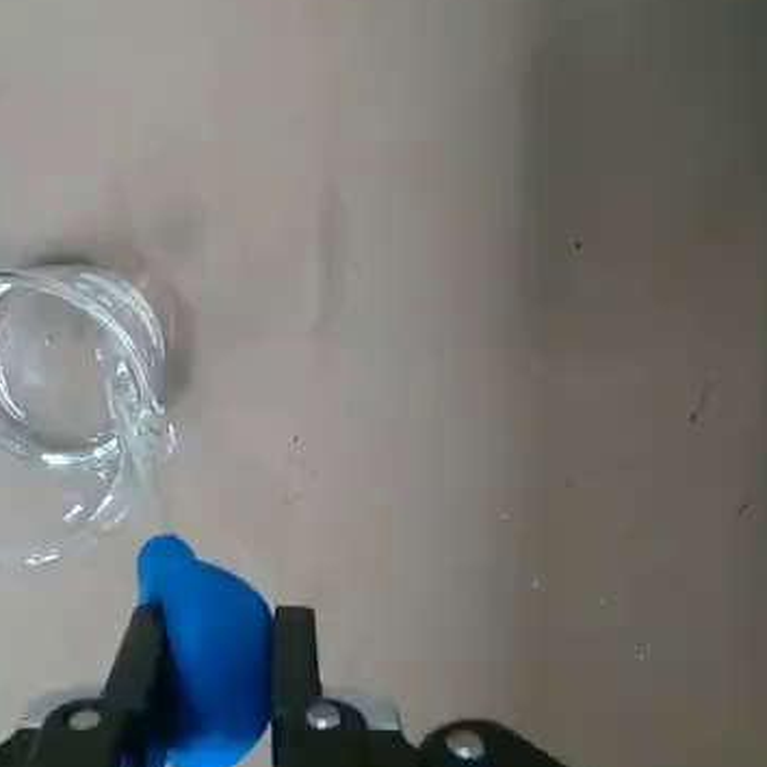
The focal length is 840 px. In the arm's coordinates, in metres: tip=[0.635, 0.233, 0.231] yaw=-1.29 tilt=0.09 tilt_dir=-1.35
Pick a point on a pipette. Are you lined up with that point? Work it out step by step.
Pipette: pixel (202, 661)
Going straight down, the gripper lands at: (227, 646)
Gap right in the picture ~ -0.004 m
Gap up in the picture ~ 0.006 m
Picture right, in the arm's axes = (cos(yaw), sin(yaw)) = (cos(-1.29), sin(-1.29)) = (0.277, -0.961)
Picture up, in the arm's axes = (-sin(yaw), cos(yaw)) = (0.961, 0.277)
Move = gap right * picture right + gap up * picture up = -0.004 * (0.277, -0.961) + 0.006 * (0.961, 0.277) = (0.005, 0.006) m
Goal = tip + move = (0.635, 0.233) + (0.005, 0.006) = (0.640, 0.239) m
Length of the move = sqrt(0.005**2 + 0.006**2) = 0.008 m
Lined up (within 0.02 m)? 0.008 < 0.02, so yes
